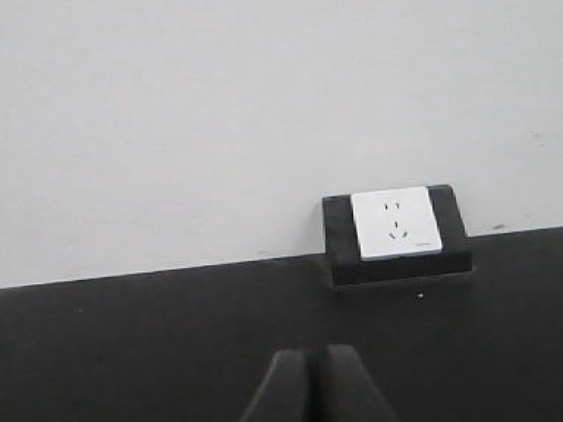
How far is the spot at pixel <496, 6> away from the wall socket at <396, 223>? I need it in inches. Format: JSON -> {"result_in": 9.7}
Quick check: how far is the spot at pixel <68, 261> from the spot at pixel <98, 334>? I need it in inches. Format: JSON -> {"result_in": 5.8}
Please tell me the depth of the wall socket at <396, 223> as seen from the camera. I need it in inches. Format: JSON -> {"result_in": 30.1}
Which sits closer to the camera, the spot at pixel <282, 386> or the spot at pixel <348, 342>, in this frame? Format: JSON -> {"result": "spot at pixel <282, 386>"}
Estimate depth: the spot at pixel <496, 6>. I need it in inches. Format: JSON -> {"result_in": 29.0}
Depth estimate for the spot at pixel <235, 224>, please. I need it in inches. Format: JSON -> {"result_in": 32.1}
The spot at pixel <98, 334> — depth? I need it in inches. Format: JSON -> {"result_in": 27.6}
